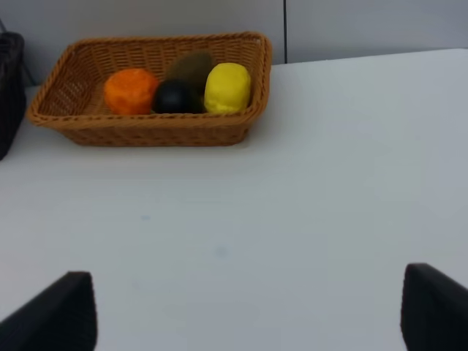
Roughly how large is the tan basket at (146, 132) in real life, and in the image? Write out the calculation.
Actual size ~ 29.2 cm
Edge pixels: (39, 90), (269, 88)
Apparent size = sqrt((269 - 39)**2 + (90 - 88)**2) = 230 px
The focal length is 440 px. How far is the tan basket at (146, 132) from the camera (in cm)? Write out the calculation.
Distance = focal length * actual size / apparent size = 440 * 29.2 / 230 = 55.9 cm
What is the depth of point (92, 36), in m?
0.697
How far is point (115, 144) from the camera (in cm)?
57.2
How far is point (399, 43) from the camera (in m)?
0.699
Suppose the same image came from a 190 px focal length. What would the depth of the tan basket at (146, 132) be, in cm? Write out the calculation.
Distance = focal length * actual size / apparent size = 190 * 29.2 / 230 = 24.1 cm
